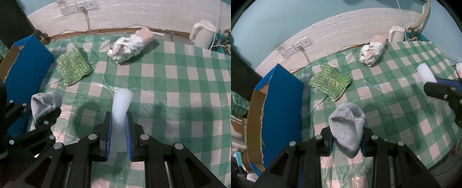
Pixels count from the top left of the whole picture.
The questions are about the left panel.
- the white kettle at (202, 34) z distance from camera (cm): 47
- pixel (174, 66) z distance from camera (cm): 25
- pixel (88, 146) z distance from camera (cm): 7
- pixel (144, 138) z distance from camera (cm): 7
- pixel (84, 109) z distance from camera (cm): 25
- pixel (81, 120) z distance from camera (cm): 24
